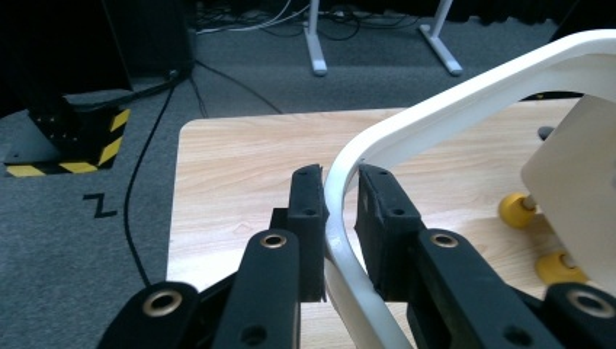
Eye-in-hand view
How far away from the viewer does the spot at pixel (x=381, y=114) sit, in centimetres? 47.9 cm.
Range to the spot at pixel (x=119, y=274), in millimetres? 900 mm.
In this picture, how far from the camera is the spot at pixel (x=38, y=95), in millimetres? 1003 mm.
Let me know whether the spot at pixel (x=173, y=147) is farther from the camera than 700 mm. Yes.
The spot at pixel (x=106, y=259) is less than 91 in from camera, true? Yes.
